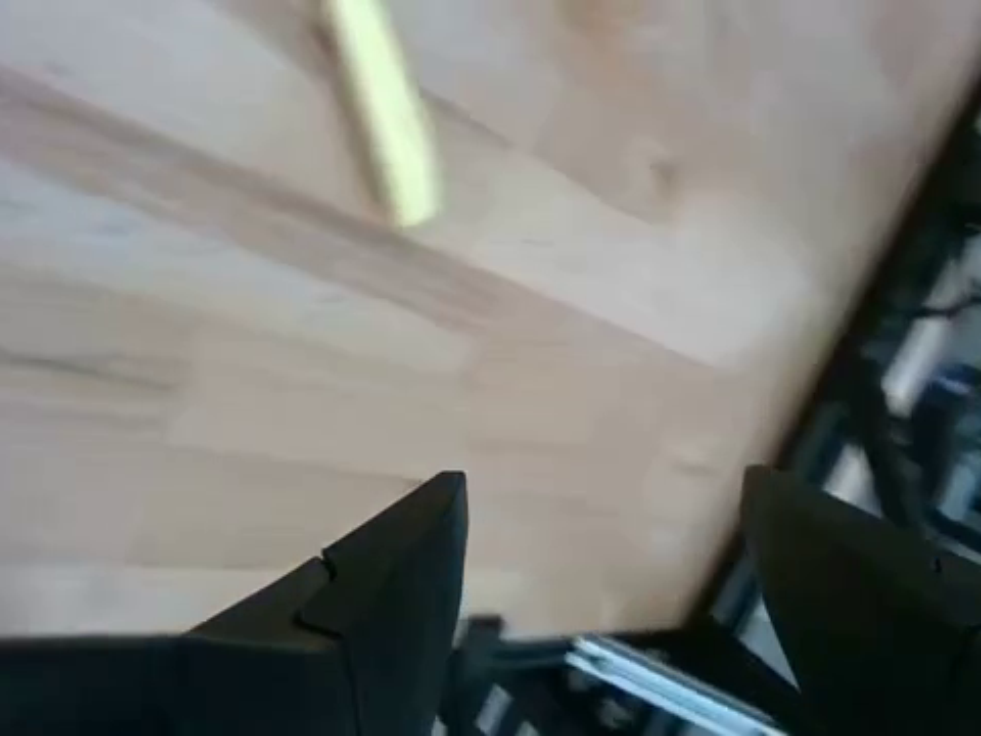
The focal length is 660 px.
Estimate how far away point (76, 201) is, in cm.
17.1
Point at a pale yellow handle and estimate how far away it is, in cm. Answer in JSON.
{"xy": [381, 88], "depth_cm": 19.7}
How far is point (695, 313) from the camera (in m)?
0.34
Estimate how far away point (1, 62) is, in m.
0.15
